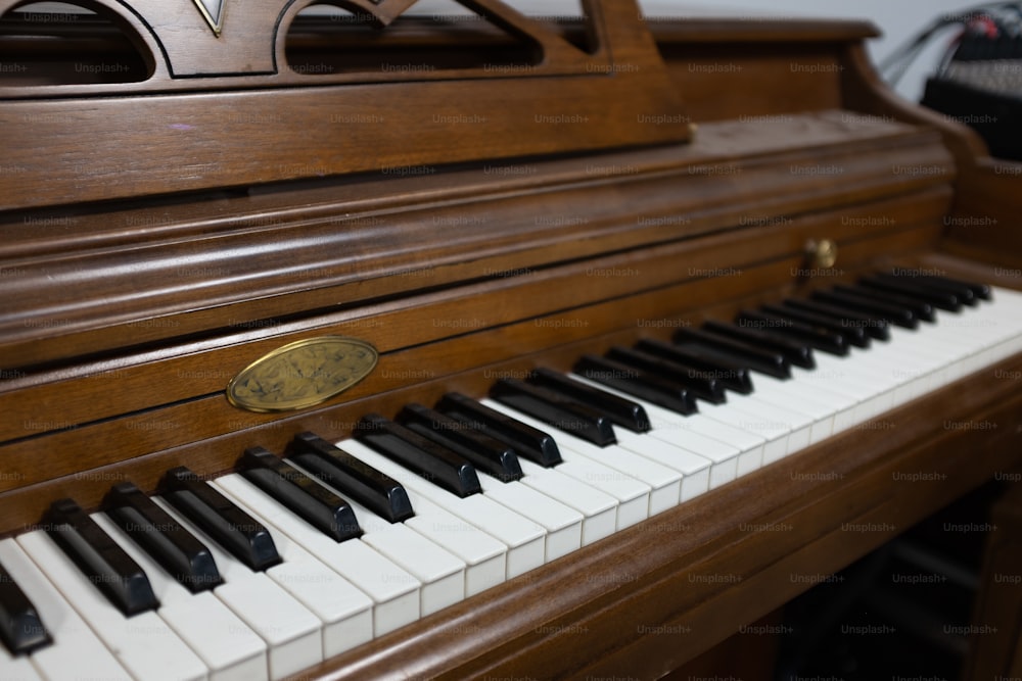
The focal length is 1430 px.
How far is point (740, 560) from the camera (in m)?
0.828
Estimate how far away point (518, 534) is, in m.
0.716
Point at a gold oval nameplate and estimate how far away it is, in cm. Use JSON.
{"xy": [302, 374], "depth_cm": 77.9}
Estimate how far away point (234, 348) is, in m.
0.755
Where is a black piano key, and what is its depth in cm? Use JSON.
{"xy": [702, 363], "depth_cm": 93.5}
